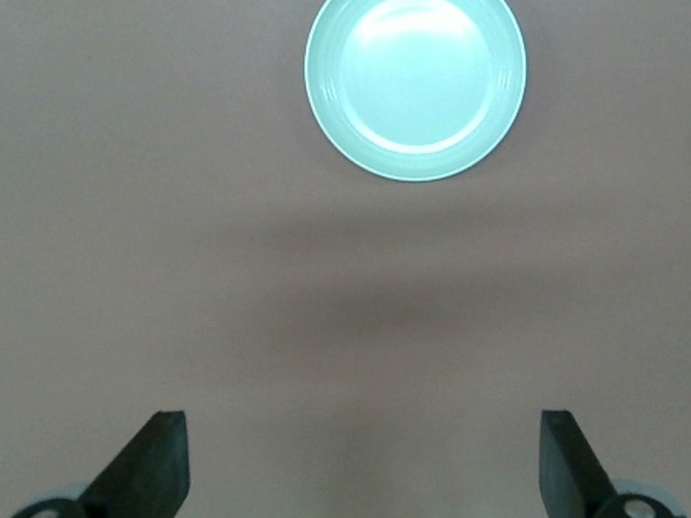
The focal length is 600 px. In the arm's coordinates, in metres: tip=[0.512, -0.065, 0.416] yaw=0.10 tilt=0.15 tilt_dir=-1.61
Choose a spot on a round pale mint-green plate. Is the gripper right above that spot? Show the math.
Round pale mint-green plate: pixel (415, 48)
Going straight down, the gripper lands at: (401, 163)
Offset right in the picture ≈ 0.014 m
Offset up in the picture ≈ 0.104 m
Picture right, in the arm's axes = (cos(yaw), sin(yaw)) = (cos(0.10), sin(0.10)) = (0.995, 0.100)
Picture up, in the arm's axes = (-sin(yaw), cos(yaw)) = (-0.100, 0.995)
Move = offset right × picture right + offset up × picture up = 0.014 × (0.995, 0.100) + 0.104 × (-0.100, 0.995) = (0.004, 0.105) m
Goal = tip + move = (0.512, -0.065) + (0.004, 0.105) = (0.516, 0.040) m
Distance to move = √(0.004² + 0.105²) = 0.105 m
Lined up (within 0.02 m)? 0.105 ≥ 0.02, so no
